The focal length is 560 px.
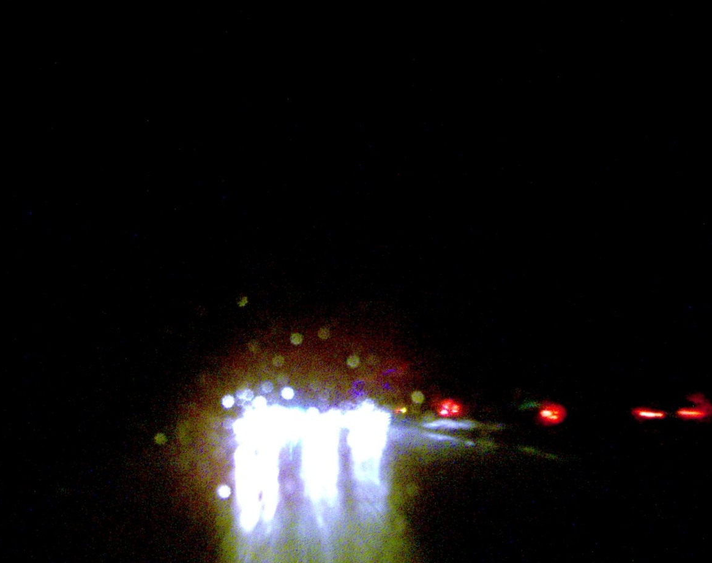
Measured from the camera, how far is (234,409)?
6693cm

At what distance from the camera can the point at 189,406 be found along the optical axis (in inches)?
1730

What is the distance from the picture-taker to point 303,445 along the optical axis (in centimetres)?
2635

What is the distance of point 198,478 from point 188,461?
5579 millimetres

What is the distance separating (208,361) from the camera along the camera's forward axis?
4265 cm

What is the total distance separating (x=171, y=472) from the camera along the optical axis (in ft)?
51.8

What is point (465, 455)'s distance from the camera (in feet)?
59.5

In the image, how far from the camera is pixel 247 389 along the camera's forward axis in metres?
63.8

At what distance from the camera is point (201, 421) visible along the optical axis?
159 ft

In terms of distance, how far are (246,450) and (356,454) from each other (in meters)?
6.17

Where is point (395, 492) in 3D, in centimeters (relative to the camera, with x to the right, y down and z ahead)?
(85, 420, 1085)

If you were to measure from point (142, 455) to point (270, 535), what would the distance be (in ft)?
59.5

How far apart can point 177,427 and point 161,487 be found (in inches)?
1016

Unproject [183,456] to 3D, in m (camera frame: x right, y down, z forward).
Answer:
(-6.95, 6.88, 21.34)

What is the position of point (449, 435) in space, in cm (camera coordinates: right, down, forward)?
(501, 802, 2900)

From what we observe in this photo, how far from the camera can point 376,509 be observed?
8.94 m
